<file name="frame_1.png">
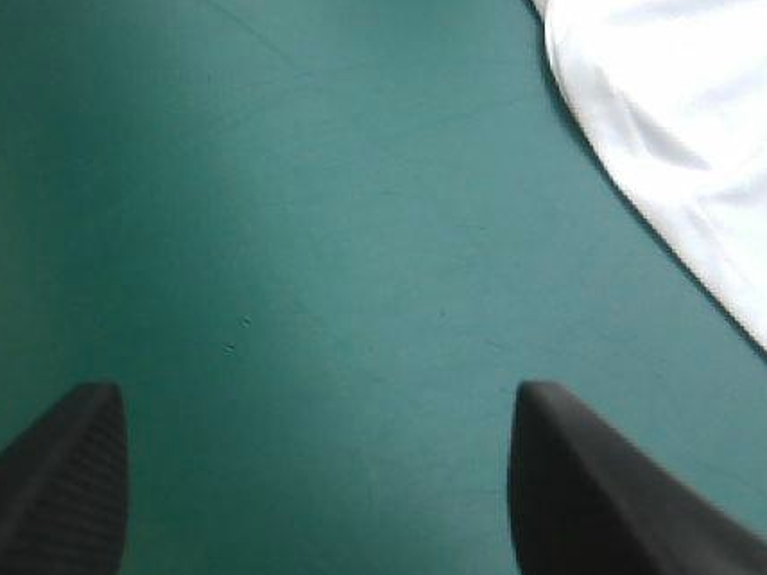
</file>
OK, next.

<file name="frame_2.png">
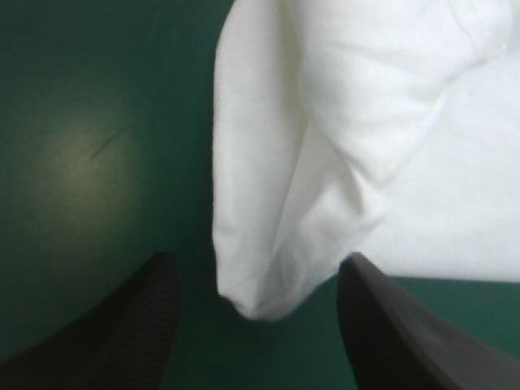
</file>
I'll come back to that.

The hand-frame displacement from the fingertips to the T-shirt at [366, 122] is 2.4 cm to the right, 5.0 cm up and 0.7 cm back.
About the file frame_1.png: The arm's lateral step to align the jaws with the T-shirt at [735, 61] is 20.0 cm to the right.
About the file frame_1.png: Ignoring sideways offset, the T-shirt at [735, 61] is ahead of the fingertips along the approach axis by 31.7 cm.
